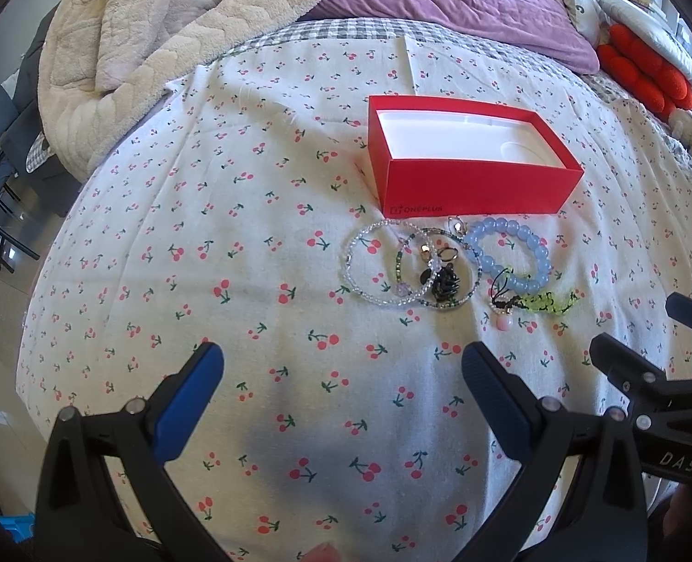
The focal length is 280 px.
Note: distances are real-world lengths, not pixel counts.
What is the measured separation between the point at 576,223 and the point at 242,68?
0.469 meters

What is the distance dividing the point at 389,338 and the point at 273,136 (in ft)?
0.718

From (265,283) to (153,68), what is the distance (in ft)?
1.604

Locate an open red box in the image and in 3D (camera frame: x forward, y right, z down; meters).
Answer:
(481, 185), at (0.180, 0.099, -0.068)

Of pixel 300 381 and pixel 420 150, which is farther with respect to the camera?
pixel 420 150

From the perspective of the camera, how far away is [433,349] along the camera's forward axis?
0.167m

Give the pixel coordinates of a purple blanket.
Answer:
(444, 3)

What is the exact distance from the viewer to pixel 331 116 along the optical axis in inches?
10.21

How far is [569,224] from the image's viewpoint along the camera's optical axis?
7.99 inches

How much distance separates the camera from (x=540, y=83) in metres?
0.284

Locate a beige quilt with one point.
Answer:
(136, 53)

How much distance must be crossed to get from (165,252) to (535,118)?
1.228ft

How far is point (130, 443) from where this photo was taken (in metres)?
0.047

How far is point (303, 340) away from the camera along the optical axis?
170mm

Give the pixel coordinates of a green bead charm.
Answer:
(548,302)

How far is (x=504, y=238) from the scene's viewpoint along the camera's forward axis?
19.7 centimetres

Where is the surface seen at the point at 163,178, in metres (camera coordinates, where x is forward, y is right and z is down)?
(0.262, -0.210, -0.115)

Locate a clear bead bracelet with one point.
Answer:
(352, 270)

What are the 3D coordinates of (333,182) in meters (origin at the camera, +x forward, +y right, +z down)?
(0.217, -0.010, -0.079)

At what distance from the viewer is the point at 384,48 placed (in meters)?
0.291

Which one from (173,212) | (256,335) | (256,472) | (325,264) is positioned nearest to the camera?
(256,472)

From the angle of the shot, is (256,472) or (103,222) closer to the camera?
(256,472)

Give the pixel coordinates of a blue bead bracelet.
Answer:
(539, 256)
